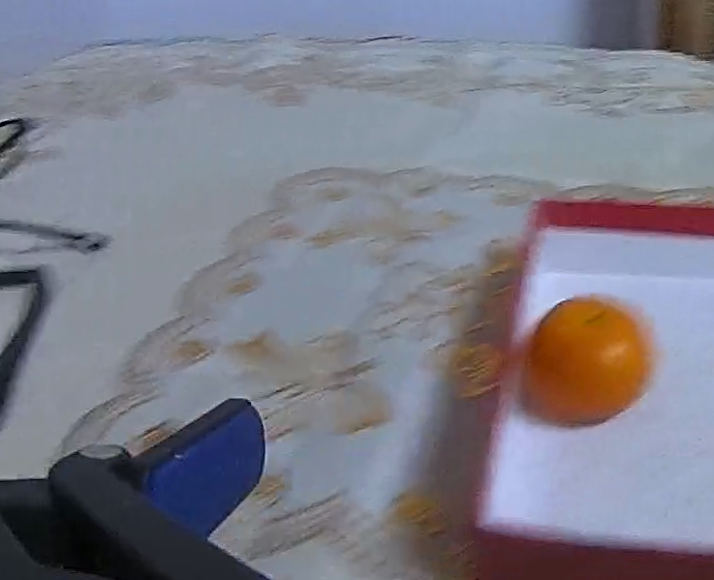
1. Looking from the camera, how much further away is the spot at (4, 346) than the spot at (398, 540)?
by 3.6 inches
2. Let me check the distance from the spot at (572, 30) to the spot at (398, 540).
roughly 34.6 inches
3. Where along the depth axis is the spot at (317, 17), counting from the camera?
Looks like 38.8 inches.
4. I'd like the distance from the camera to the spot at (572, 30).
It's roughly 37.3 inches from the lens.
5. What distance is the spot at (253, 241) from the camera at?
I'd estimate 15.4 inches.
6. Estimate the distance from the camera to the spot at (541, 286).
The depth is 13.0 inches.
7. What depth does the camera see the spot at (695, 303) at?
Close to 12.0 inches.
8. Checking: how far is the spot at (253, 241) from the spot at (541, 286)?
Around 5.9 inches.
